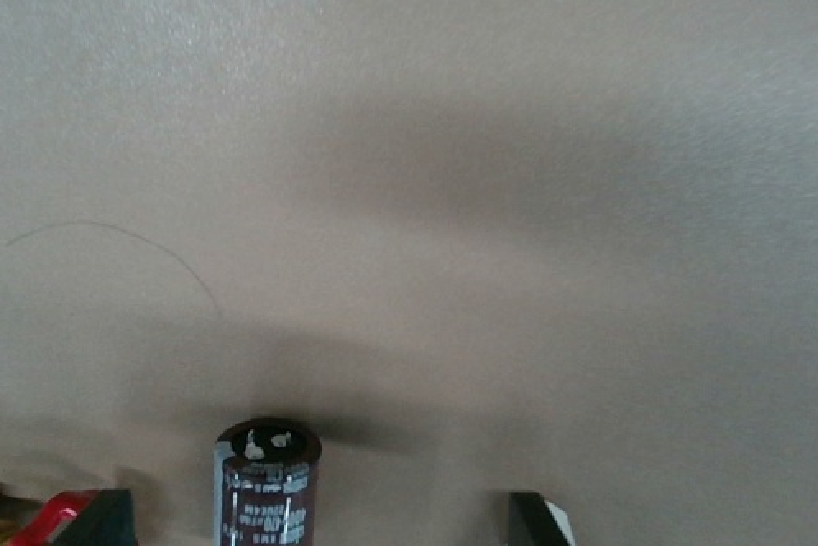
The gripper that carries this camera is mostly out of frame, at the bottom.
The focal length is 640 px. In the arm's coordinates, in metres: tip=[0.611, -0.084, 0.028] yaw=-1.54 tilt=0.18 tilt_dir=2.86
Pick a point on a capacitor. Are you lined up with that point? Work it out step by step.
Capacitor: pixel (265, 459)
Where the gripper would land: (332, 461)
Offset right in the image: about -0.016 m
Offset up in the image: about 0.012 m
Image right, in the arm's axes = (cos(yaw), sin(yaw)) = (cos(-1.54), sin(-1.54)) = (0.031, -1.000)
Image up, in the arm's axes = (-sin(yaw), cos(yaw)) = (1.000, 0.031)
Move = offset right * image right + offset up * image up = -0.016 * (0.031, -1.000) + 0.012 * (1.000, 0.031) = (0.012, 0.016) m
Goal = tip + move = (0.611, -0.084) + (0.012, 0.016) = (0.623, -0.068) m
Length of the move = sqrt(0.012^2 + 0.016^2) = 0.02000 m
Lined up (within 0.02 m)? 0.02000 >= 0.02, so no
